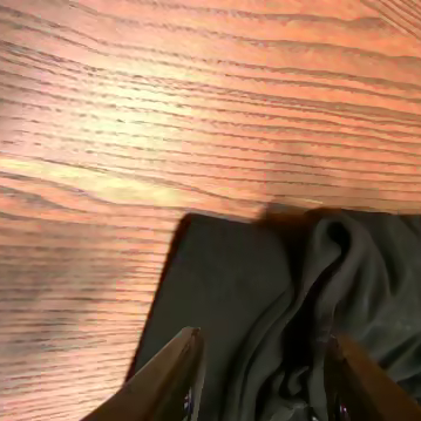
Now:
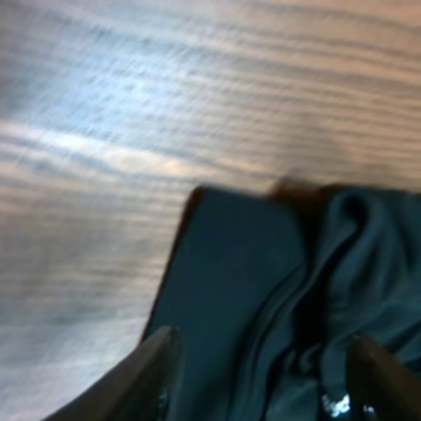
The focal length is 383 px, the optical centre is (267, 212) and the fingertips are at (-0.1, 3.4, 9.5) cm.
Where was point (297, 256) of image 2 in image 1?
[284, 280]
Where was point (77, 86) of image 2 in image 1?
[69, 121]
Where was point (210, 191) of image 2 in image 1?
[198, 218]
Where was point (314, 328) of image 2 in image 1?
[302, 351]
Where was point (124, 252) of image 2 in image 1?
[113, 280]
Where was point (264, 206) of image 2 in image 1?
[251, 232]
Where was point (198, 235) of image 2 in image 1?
[187, 261]
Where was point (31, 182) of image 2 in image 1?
[22, 214]
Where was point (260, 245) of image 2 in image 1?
[248, 270]
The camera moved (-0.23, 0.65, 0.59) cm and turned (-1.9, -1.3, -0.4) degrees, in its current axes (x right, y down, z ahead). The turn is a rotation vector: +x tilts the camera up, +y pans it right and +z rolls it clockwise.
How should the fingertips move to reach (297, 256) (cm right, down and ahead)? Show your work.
In image 1: (284, 280)
Lens distortion: small
Corrected for the turn = (284, 280) rotated by (1.9, 1.3, 0.4) degrees = (292, 267)
Parallax in y = 267 - 256 = 11 px
Pixels from centre = 267 - 212 = 55 px
Depth = (focal length * move down - pixels from centre * move ahead) / parallax = (383 * 0.65 - 55 * 0.59) / 11 = (248.95 - 32.45) / 11 = 216.5 / 11 = 19.7 cm
Right of the camera = (x - centre x) * depth / focal length = (297 - 267) * 19.7 / 383 = 1.5 cm
Down from the camera = (y - centre y) * depth / focal length = (256 - 212) * 19.7 / 383 = 2.3 cm
Offset = (right, down, depth) - fingertips = (1.5, 2.3, 19.7) - (-0.1, 3.4, 9.5) = (1.6, -1.1, 10.2) cm
Would the fingertips close on that exact spot? no
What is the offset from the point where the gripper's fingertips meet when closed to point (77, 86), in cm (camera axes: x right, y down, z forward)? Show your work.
In image 1: (69, 121)
Lens distortion: small
Corrected for the turn = (69, 121) rotated by (1.9, 1.3, 0.4) degrees = (79, 107)
Parallax in y = 107 - 86 = 21 px
Pixels from centre = 107 - 212 = -105 px
Depth = (focal length * move down - pixels from centre * move ahead) / parallax = (383 * 0.65 - (-105) * 0.59) / 21 = (248.95 - (-61.95)) / 21 = 310.9 / 21 = 14.8 cm
Right of the camera = (x - centre x) * depth / focal length = (77 - 267) * 14.8 / 383 = -7.3 cm
Down from the camera = (y - centre y) * depth / focal length = (86 - 212) * 14.8 / 383 = -4.9 cm
Offset = (right, down, depth) - fingertips = (-7.3, -4.9, 14.8) - (-0.1, 3.4, 9.5) = (-7.2, -8.3, 5.3) cm
Would the fingertips close on that exact spot? no
